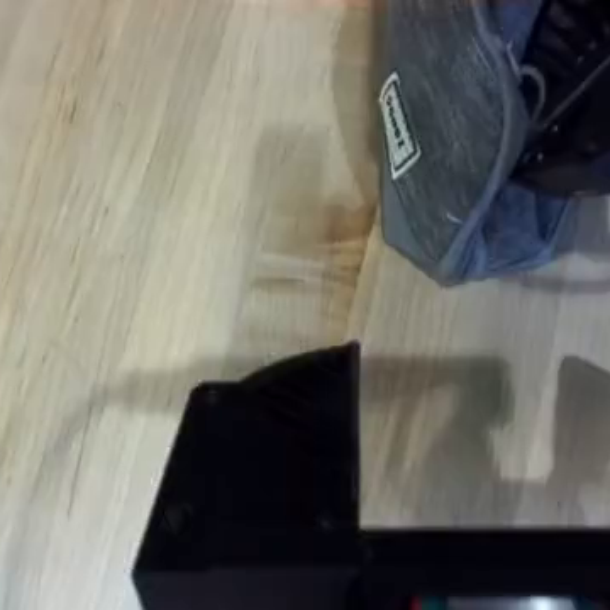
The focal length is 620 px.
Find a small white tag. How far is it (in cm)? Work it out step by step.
Location: (404, 149)
Edge pixels: (391, 75), (407, 170)
Span in the image = √((407 - 391)² + (170 - 75)²) = 96 px
Real span ≈ 4.0 cm
Distance from the camera = focal length · real span / span in the image = 620 · 4.0 / 96 = 25.8 cm
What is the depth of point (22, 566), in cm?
25.2
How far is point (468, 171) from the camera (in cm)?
22.0
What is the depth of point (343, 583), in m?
0.108
